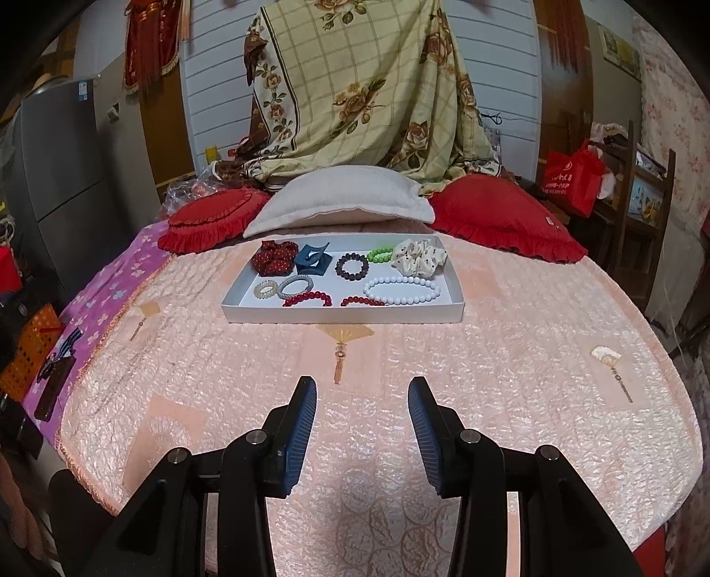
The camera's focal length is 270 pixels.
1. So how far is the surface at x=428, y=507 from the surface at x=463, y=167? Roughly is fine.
1.17 m
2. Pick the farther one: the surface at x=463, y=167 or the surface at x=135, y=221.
The surface at x=135, y=221
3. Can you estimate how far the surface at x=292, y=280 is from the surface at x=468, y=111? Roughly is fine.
0.98 m
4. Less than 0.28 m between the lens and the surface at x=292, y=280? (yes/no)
No
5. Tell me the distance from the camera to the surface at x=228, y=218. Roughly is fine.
0.58 m
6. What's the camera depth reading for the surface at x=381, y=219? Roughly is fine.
0.56 m
